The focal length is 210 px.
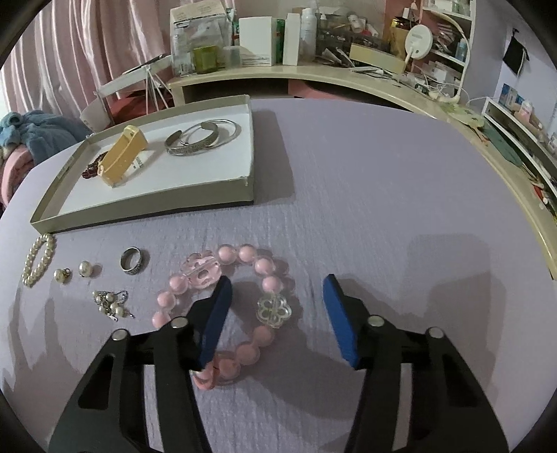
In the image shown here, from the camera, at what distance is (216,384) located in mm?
87

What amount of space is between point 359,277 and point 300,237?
49mm

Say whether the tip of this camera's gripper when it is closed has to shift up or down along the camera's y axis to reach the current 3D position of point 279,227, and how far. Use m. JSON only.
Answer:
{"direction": "up", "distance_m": 0.036}

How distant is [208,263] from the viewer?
0.437ft

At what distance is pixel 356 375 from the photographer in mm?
93

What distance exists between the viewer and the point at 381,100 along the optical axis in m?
0.481

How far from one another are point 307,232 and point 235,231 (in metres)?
0.052

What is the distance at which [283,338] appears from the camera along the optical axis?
108 mm

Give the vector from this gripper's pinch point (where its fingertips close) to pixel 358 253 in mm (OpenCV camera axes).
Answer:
(54, -18, 12)

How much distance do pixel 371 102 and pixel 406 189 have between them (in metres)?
0.469

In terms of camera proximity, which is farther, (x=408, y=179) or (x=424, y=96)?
(x=424, y=96)

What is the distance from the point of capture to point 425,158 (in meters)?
0.219

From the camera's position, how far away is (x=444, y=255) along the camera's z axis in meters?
0.137

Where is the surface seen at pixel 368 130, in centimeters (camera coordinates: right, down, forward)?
(12.1, -13.0, 25.1)

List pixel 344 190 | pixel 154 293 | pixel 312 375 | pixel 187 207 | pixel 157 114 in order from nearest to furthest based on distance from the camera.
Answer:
pixel 312 375 < pixel 154 293 < pixel 187 207 < pixel 344 190 < pixel 157 114

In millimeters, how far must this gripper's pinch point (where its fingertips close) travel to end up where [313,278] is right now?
21

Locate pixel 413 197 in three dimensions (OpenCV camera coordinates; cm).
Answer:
(12.9, -2.7, 17.5)

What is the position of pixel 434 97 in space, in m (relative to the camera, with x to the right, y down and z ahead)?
(0.514, -0.421, 0.465)

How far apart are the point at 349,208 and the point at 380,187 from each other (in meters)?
0.046

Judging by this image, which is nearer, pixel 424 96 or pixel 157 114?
pixel 157 114

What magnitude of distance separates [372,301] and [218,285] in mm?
92

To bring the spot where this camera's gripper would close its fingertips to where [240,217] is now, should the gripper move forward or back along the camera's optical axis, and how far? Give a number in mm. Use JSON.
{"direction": "forward", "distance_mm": 31}

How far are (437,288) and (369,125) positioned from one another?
9.21 inches

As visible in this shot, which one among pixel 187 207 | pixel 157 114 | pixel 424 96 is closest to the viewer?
pixel 187 207

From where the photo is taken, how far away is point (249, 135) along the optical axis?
0.759 ft

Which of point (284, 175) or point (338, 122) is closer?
point (284, 175)

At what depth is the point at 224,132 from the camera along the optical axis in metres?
0.239
